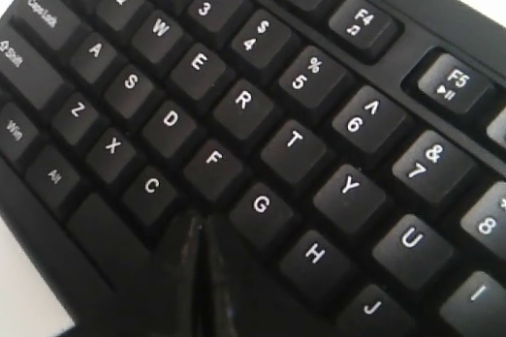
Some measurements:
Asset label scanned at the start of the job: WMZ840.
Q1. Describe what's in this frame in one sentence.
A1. A tilted close-up of a black keyboard with white lettering on its keys, with a dark, blurry gripper tip at the bottom edge and a bit of pale surface in the lower left corner.

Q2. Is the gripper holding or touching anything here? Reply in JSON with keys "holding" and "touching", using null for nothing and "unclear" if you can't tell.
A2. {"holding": null, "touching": "unclear"}

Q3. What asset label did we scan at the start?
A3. WMZ840

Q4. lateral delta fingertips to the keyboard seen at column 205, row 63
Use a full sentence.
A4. Relative to the jaws, the side-to-side position of the keyboard seen at column 205, row 63 is 0.002 metres to the right.

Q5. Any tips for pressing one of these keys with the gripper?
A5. Press straight down, gently, on the key's center.

